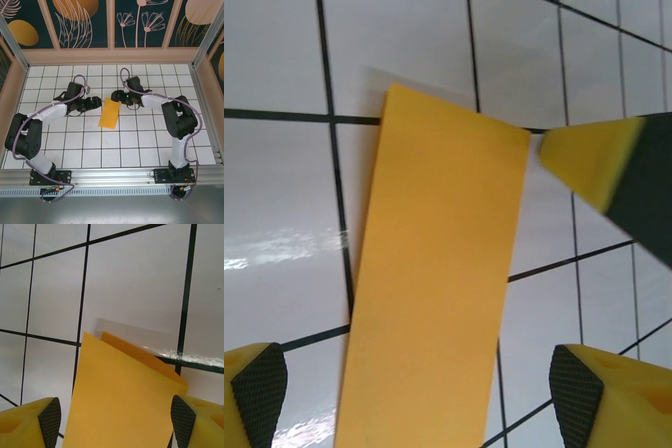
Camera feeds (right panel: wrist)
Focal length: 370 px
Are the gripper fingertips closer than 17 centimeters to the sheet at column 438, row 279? Yes
